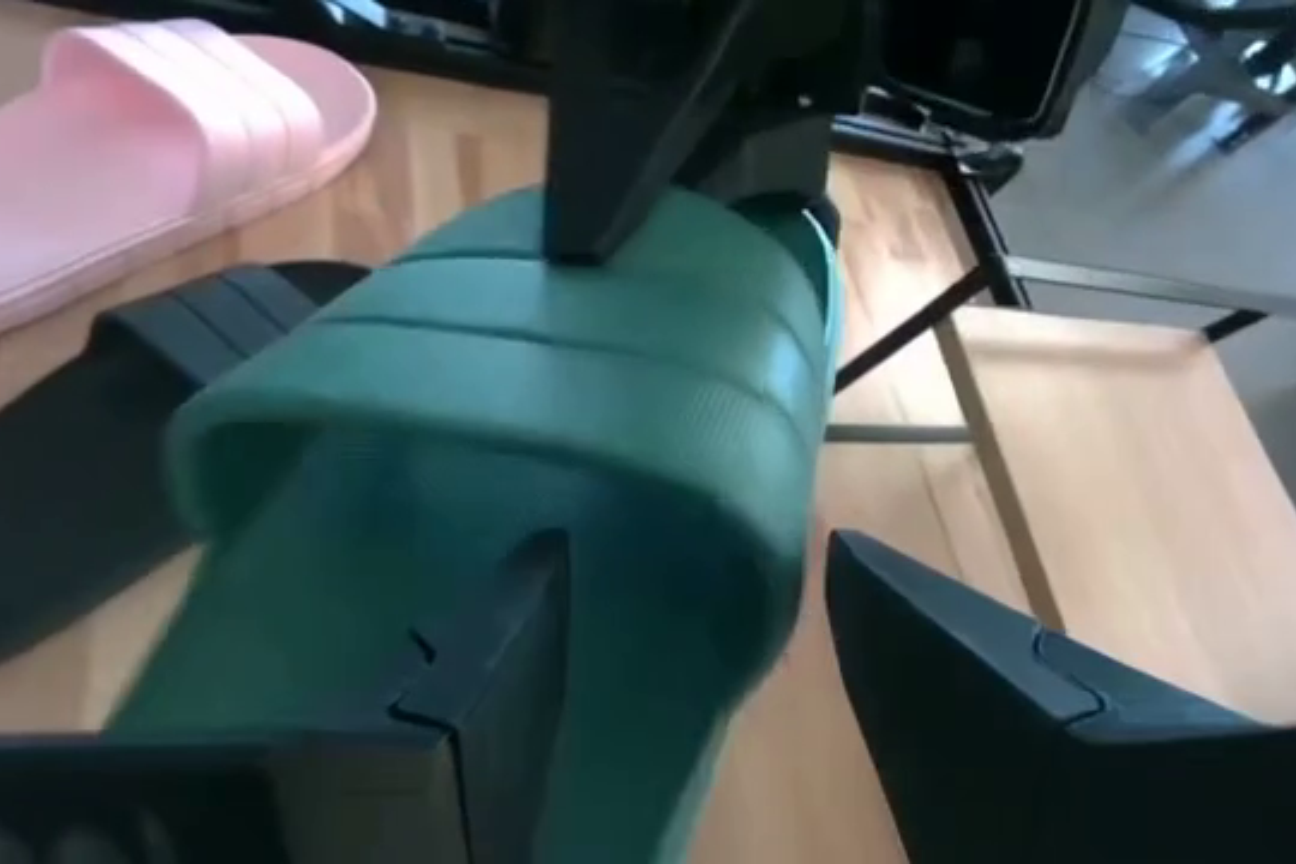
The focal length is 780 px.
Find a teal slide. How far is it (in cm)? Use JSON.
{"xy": [507, 397], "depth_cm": 10.4}
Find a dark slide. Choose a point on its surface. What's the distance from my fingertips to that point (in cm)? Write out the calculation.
Where the fingertips would meet: pixel (720, 567), depth ~ 10.9 cm
Dark slide: pixel (27, 517), depth ~ 28.3 cm
Forward = object depth - fingertip depth = 28.3 - 10.9 = 17.4 cm
Right of the fingertips ~ -23.7 cm
Down from the fingertips ~ 1.2 cm
Straight-line distance = sqrt(forward**2 + right**2 + down**2) = sqrt(17.4**2 + (-23.7)**2 + 1.2**2) = 29.4 cm
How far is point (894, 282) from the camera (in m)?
0.589
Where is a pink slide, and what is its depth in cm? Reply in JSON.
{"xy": [145, 181], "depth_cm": 38.2}
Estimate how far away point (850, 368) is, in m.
0.406
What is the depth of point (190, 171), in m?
0.382
